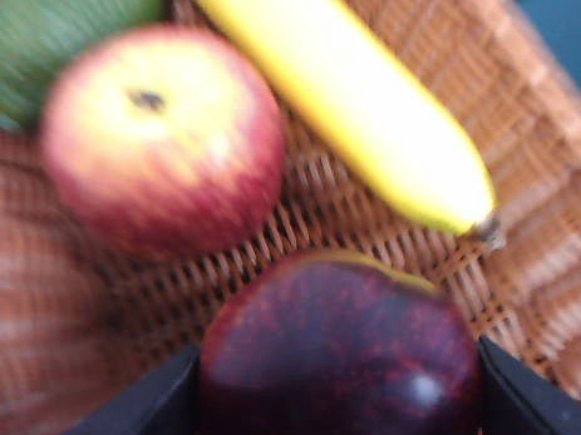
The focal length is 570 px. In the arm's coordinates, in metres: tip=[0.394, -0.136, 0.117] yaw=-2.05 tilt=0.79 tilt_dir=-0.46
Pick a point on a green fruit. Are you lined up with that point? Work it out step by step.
Green fruit: pixel (62, 13)
Spot straight below the gripper: (345, 357)
Offset right in the picture ≈ -0.093 m
Offset up in the picture ≈ 0.116 m
Picture right, in the arm's axes = (cos(yaw), sin(yaw)) = (cos(-2.05), sin(-2.05)) = (-0.461, -0.887)
Picture up, in the arm's axes = (-sin(yaw), cos(yaw)) = (0.887, -0.461)
Move = offset right × picture right + offset up × picture up = -0.093 × (-0.461, -0.887) + 0.116 × (0.887, -0.461) = (0.146, 0.029) m
Goal = tip + move = (0.394, -0.136) + (0.146, 0.029) = (0.540, -0.107) m
Length of the move = √(0.146² + 0.029²) = 0.149 m
Lined up (within 0.02 m)? 0.149 ≥ 0.02, so no
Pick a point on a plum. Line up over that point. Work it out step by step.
Plum: pixel (338, 389)
Spot straight below the gripper: (345, 357)
Offset right in the picture ≈ -0.001 m
Offset up in the picture ≈ -0.011 m
Picture right, in the arm's axes = (cos(yaw), sin(yaw)) = (cos(-2.05), sin(-2.05)) = (-0.461, -0.887)
Picture up, in the arm's axes = (-sin(yaw), cos(yaw)) = (0.887, -0.461)
Move = offset right × picture right + offset up × picture up = -0.001 × (-0.461, -0.887) + (-0.011) × (0.887, -0.461) = (-0.009, 0.006) m
Goal = tip + move = (0.394, -0.136) + (-0.009, 0.006) = (0.385, -0.130) m
Length of the move = √((-0.009)² + 0.006²) = 0.011 m
Already lined up (within 0.02 m)? 0.011 < 0.02, so yes
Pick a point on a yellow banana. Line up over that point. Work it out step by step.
Yellow banana: pixel (331, 83)
Spot straight below the gripper: (345, 357)
Offset right in the picture ≈ -0.005 m
Offset up in the picture ≈ 0.099 m
Picture right, in the arm's axes = (cos(yaw), sin(yaw)) = (cos(-2.05), sin(-2.05)) = (-0.461, -0.887)
Picture up, in the arm's axes = (-sin(yaw), cos(yaw)) = (0.887, -0.461)
Move = offset right × picture right + offset up × picture up = -0.005 × (-0.461, -0.887) + 0.099 × (0.887, -0.461) = (0.090, -0.041) m
Goal = tip + move = (0.394, -0.136) + (0.090, -0.041) = (0.484, -0.177) m
Length of the move = √(0.090² + (-0.041)²) = 0.099 m
Already lined up (within 0.02 m)? 0.099 ≥ 0.02, so no
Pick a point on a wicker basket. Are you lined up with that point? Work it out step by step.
Wicker basket: pixel (557, 233)
Spot straight below the gripper: (345, 357)
Offset right in the picture ≈ 0.067 m
Offset up in the picture ≈ 0.047 m
Picture right, in the arm's axes = (cos(yaw), sin(yaw)) = (cos(-2.05), sin(-2.05)) = (-0.461, -0.887)
Picture up, in the arm's axes = (-sin(yaw), cos(yaw)) = (0.887, -0.461)
Move = offset right × picture right + offset up × picture up = 0.067 × (-0.461, -0.887) + 0.047 × (0.887, -0.461) = (0.011, -0.081) m
Goal = tip + move = (0.394, -0.136) + (0.011, -0.081) = (0.405, -0.217) m
Length of the move = √(0.011² + (-0.081)²) = 0.082 m
Lined up (within 0.02 m)? 0.082 ≥ 0.02, so no
